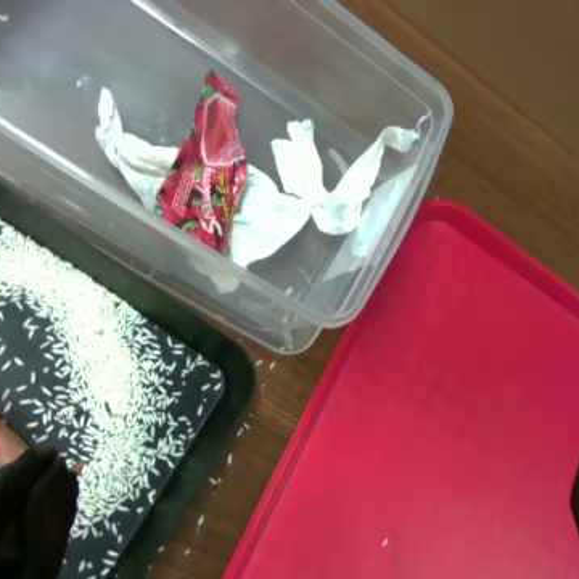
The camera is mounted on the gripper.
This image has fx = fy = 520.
Tell me how much farther the gripper must advance to line up with the black tray at pixel [179, 348]. Answer in inches. -> roughly 8.4 in
Is the arm lined up on the red wrapper at pixel [205, 161], give or take 2 in? -> no
Gripper needs to go left or right to reach the black tray at pixel [179, 348]? -> left
I need the approach-axis distance from the fingertips to the red wrapper at pixel [205, 161]. Answer in inches. -> roughly 11.0 in
